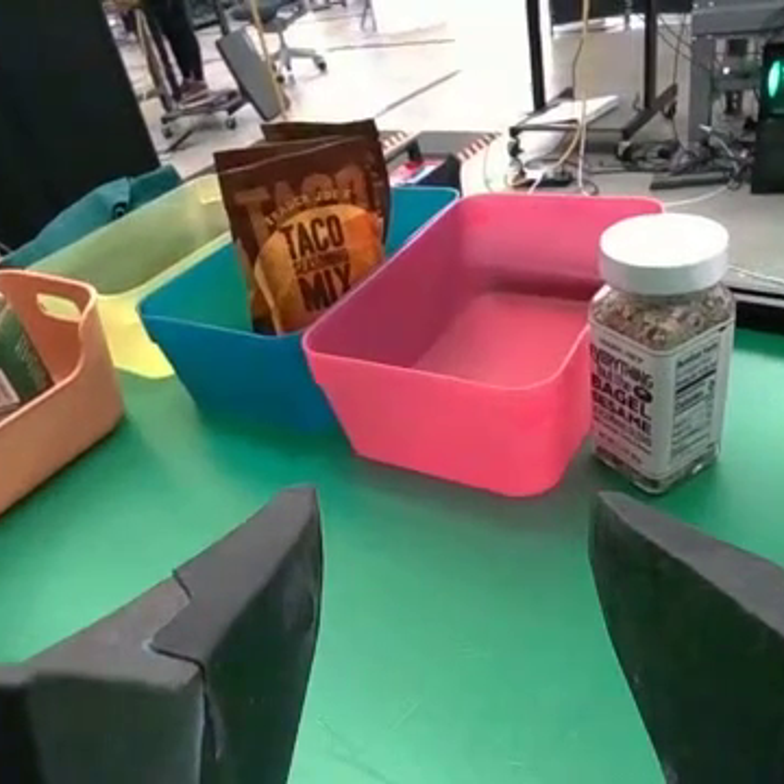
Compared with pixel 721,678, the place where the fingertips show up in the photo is higher.
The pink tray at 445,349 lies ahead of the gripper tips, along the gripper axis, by 311 millimetres.
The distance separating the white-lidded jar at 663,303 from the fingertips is 179 millimetres.
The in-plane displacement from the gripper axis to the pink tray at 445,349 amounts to 17 millimetres to the right and 68 millimetres down.
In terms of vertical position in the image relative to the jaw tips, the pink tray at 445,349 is further up.
